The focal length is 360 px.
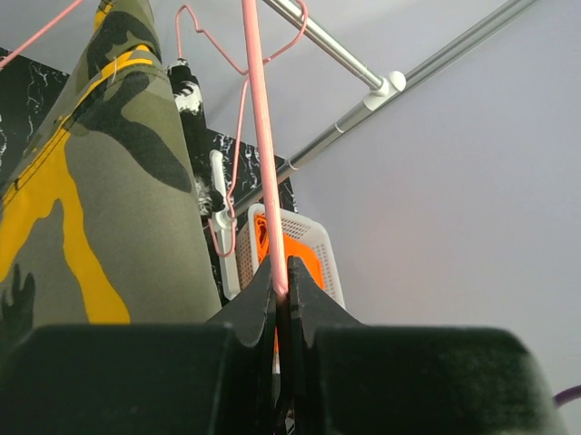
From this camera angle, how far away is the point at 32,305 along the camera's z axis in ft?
0.60

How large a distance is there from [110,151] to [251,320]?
0.15 metres

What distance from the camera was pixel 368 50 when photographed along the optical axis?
79.3 cm

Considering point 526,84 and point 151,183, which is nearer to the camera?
point 151,183

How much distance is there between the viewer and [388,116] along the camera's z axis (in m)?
0.93

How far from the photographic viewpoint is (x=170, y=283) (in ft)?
0.54

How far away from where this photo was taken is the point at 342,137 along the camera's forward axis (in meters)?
1.02

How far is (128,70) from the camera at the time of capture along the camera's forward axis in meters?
0.21

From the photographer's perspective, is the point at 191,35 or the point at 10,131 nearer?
the point at 10,131

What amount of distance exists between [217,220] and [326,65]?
1.415 feet

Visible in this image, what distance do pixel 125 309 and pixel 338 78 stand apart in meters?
0.81

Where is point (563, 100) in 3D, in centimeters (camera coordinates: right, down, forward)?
(52.7, -23.5, 68.0)

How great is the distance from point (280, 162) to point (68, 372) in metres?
1.09

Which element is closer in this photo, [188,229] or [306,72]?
[188,229]

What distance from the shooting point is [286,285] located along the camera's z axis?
4.15 inches

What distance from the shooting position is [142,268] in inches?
6.62

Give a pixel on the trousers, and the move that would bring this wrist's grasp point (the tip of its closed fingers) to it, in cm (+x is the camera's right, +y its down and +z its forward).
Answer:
[101, 200], offset (-9.8, -3.0, 3.5)

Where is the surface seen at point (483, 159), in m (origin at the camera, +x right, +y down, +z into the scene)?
(0.415, -0.134, 0.761)
